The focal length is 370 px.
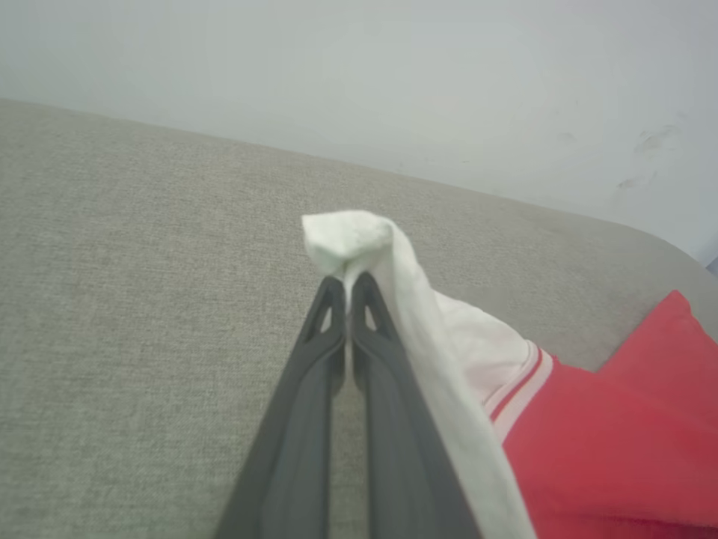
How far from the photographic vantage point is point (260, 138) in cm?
51.7

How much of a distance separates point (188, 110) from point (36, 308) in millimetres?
404

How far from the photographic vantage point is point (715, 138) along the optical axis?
0.675 meters

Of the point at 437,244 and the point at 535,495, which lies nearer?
the point at 535,495

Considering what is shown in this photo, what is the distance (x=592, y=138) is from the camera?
62.6 cm

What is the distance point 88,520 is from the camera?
11.3cm

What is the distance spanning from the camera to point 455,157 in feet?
1.970

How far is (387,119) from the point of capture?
0.534 metres

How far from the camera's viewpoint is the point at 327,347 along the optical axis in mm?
77

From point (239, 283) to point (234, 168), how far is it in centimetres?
14.4

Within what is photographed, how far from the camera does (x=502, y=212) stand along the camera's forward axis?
1.341 ft

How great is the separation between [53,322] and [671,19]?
805 mm

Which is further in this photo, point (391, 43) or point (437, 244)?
point (391, 43)

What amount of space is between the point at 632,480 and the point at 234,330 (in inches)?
8.32

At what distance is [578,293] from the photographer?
308 millimetres

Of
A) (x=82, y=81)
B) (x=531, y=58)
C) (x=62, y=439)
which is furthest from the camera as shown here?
(x=531, y=58)

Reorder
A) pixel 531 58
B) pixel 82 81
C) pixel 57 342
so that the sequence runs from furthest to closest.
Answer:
1. pixel 531 58
2. pixel 82 81
3. pixel 57 342

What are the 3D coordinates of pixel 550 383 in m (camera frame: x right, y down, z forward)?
(0.111, 0.066, 0.212)

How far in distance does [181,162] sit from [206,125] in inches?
9.80

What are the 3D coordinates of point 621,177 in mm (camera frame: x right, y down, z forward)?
(516, -182, 698)

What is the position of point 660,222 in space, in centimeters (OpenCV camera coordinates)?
(69.1, -10.7, 81.1)

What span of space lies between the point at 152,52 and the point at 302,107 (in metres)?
0.190

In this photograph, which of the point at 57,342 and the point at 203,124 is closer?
the point at 57,342
